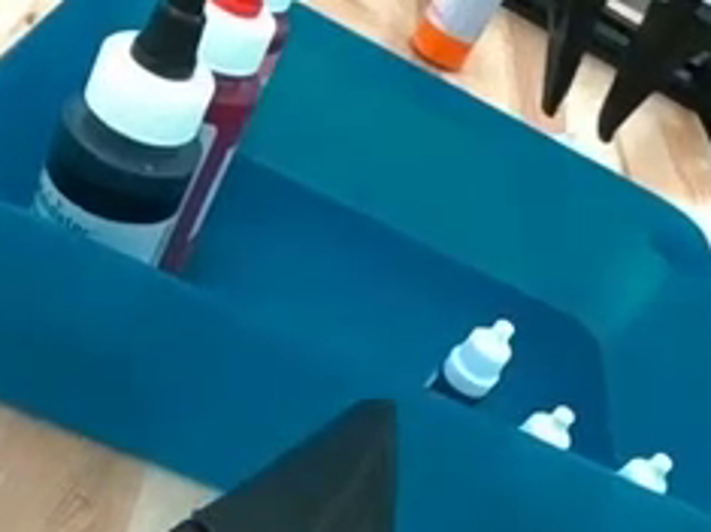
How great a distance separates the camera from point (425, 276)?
16.20 inches

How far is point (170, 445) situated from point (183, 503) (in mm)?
17

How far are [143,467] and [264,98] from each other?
6.93 inches

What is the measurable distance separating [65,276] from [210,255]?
121 mm

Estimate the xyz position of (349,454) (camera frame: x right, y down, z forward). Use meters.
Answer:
(0.000, 0.017, 0.090)

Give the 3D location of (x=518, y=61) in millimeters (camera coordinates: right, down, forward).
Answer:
(112, -139, 660)

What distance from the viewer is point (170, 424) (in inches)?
10.45

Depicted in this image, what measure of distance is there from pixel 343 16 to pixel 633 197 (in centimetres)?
23.9

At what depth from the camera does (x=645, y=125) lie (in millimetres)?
690

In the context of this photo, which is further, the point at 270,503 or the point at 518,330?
the point at 518,330

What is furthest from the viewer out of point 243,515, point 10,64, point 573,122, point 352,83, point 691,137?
point 691,137

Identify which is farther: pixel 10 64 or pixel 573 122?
pixel 573 122

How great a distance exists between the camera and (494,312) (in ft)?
1.363

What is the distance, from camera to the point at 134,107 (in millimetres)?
235

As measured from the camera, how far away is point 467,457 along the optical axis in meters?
0.256

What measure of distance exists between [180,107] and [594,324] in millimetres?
256

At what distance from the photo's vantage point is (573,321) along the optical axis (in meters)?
0.436

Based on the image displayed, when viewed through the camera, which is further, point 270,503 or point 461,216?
point 461,216

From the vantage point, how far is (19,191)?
11.21 inches

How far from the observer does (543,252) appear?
1.398 feet

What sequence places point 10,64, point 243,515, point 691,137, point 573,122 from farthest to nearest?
point 691,137 → point 573,122 → point 10,64 → point 243,515

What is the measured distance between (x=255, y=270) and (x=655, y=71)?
0.217m

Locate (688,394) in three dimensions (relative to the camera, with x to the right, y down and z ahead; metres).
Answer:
(0.123, 0.047, 0.349)
